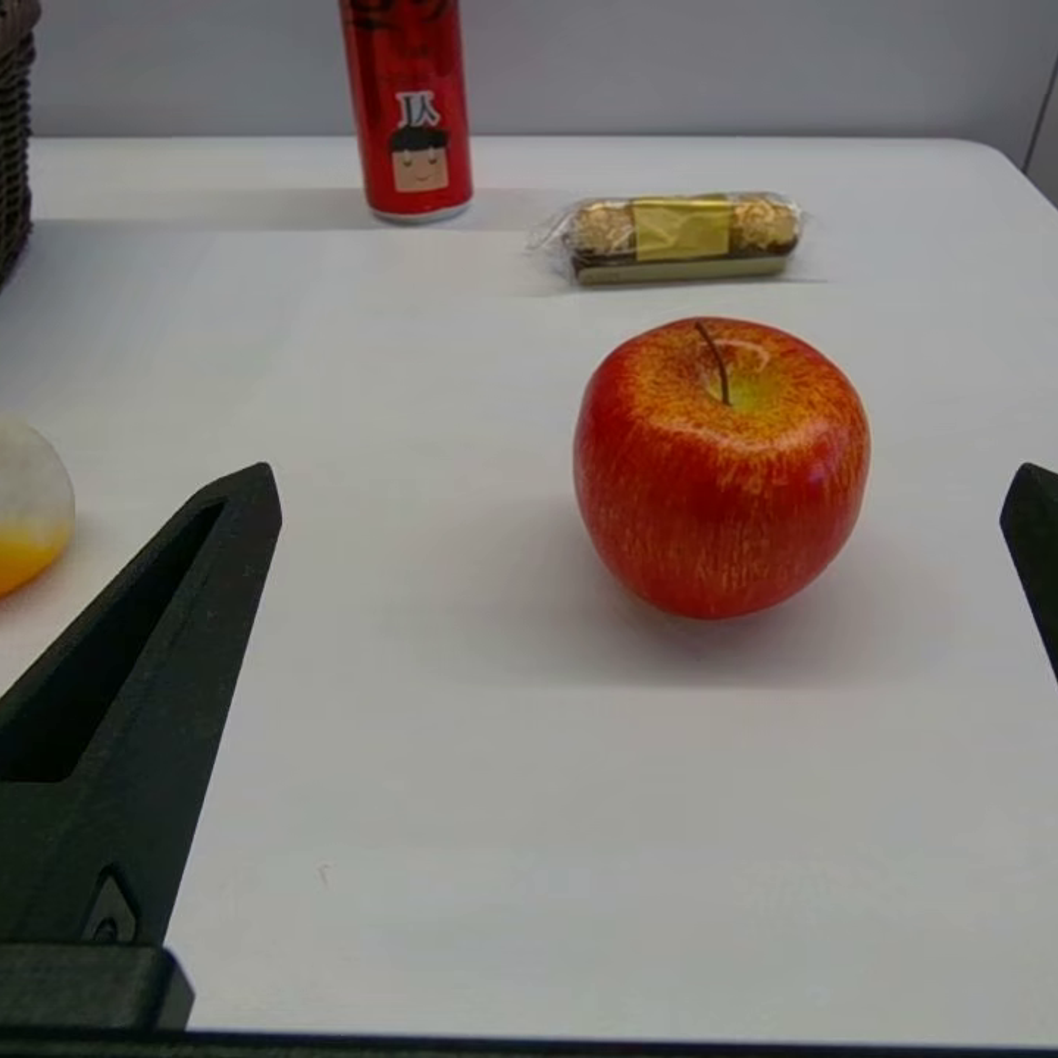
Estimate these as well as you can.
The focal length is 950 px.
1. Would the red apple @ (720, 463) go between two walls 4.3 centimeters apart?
No
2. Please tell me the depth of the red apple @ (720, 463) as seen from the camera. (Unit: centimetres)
23.7
